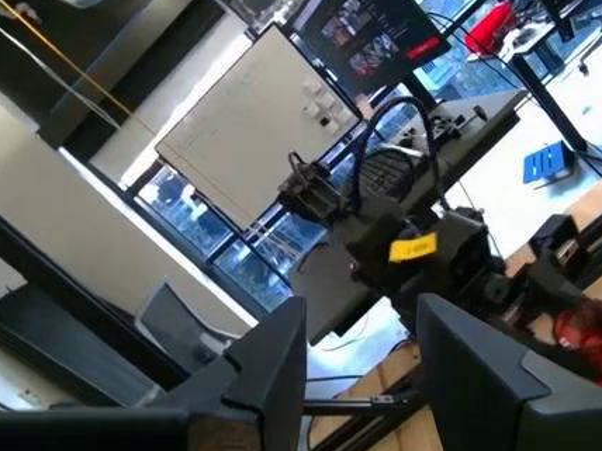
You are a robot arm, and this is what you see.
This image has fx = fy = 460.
[request] Compute the depth of the surface at (44, 181) in camera coordinates. (Unit: m) Roughly is fine. Digits only.
[reply] 3.6
[request] Estimate the distance between the camera and the surface at (359, 127). (Unit: m) Roughly is fine. Digits only.
[reply] 3.3
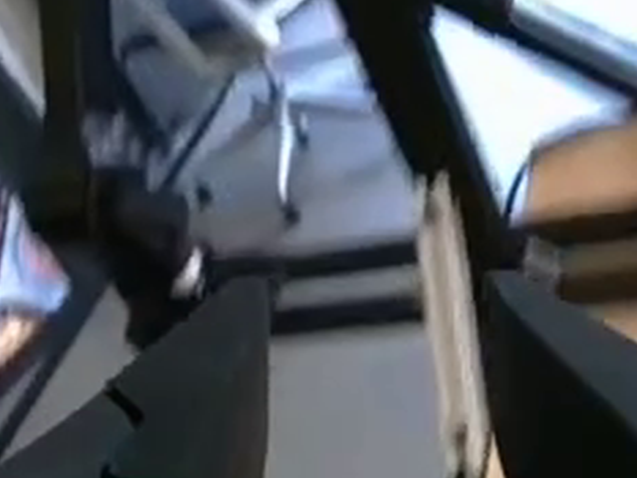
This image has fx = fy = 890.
[request] Compute the depth of the surface at (564, 217) in camera coordinates. (Unit: m) Roughly is fine. Digits only.
[reply] 0.6
[request] Estimate the distance between the camera and the surface at (359, 422). (Unit: m) Roughly is fine. Digits only.
[reply] 0.5
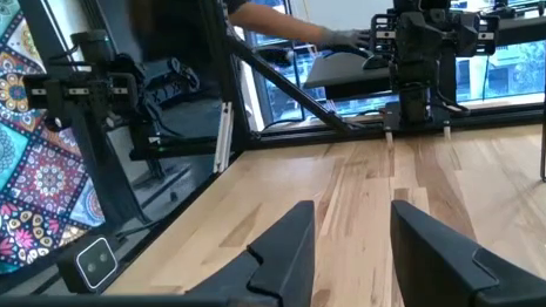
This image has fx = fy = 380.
[request] Compute the depth of the surface at (426, 52) in camera coordinates. (Unit: m) Roughly is fine. Digits only.
[reply] 0.5
[request] Estimate the distance between the camera and the surface at (538, 122). (Unit: m) Roughly is fine. Digits only.
[reply] 0.6
